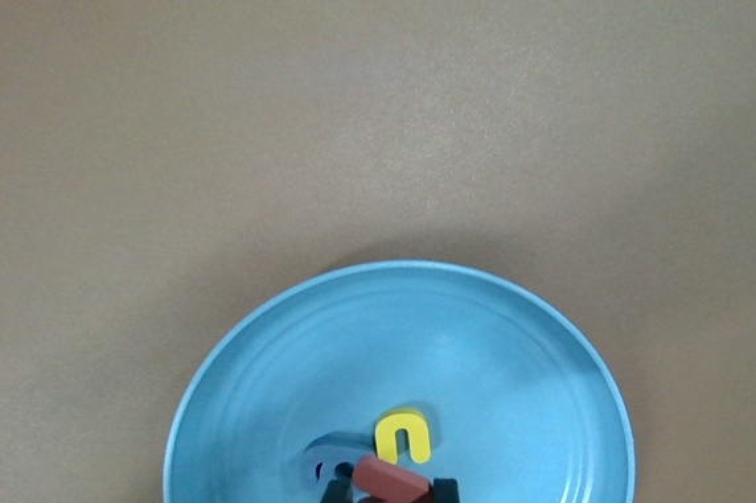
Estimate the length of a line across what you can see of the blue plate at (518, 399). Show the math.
Real size ≈ 18.1 cm
Edge pixels: (176, 415), (625, 413)
Size in pixels = √((625 - 176)² + (415 - 413)²) = 449 px
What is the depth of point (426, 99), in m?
0.211
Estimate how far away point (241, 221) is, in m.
0.214
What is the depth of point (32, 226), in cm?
20.9
